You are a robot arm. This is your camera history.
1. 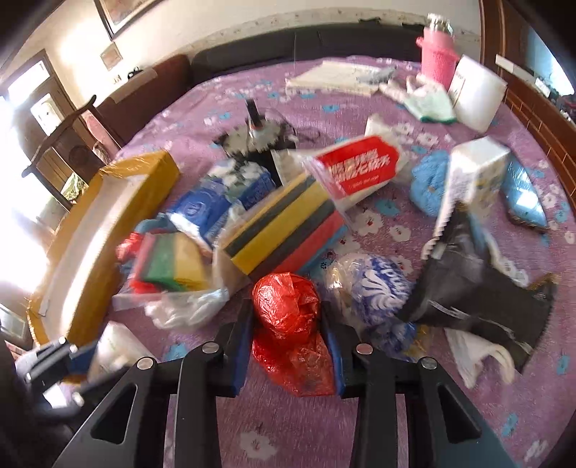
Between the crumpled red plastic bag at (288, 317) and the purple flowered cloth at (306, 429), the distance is 9 cm.
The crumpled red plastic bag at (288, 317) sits 9 cm from the camera.
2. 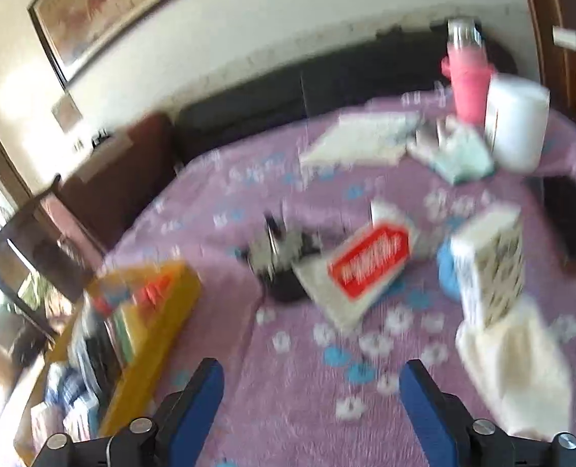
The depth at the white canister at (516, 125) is 29 cm.
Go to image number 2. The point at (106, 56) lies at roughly 168 cm from the camera.
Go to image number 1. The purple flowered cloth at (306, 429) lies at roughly 10 cm from the camera.
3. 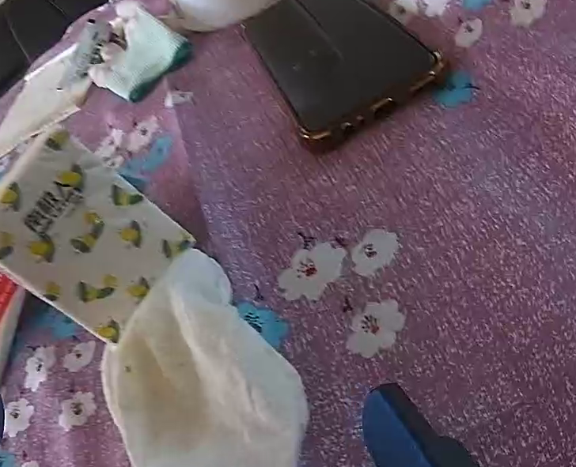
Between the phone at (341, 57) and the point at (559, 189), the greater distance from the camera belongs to the phone at (341, 57).
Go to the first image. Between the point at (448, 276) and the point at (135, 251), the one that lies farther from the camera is the point at (135, 251).
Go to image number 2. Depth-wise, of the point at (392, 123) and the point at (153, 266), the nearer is the point at (153, 266).
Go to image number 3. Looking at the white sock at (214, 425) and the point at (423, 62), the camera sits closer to the white sock at (214, 425).
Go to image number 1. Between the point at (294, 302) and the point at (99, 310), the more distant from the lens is the point at (99, 310).
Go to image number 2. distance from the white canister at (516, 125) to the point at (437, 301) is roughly 25 cm
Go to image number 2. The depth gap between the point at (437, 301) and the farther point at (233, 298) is 11 cm.
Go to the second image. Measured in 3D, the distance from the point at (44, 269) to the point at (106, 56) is 171 cm.
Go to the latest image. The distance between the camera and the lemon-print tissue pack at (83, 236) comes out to 16 cm.
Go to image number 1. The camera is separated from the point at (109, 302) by 18 cm.
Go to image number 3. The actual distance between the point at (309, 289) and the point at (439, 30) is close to 15 cm.
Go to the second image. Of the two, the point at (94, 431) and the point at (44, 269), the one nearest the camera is the point at (94, 431).
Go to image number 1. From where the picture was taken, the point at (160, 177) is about 23 cm away.
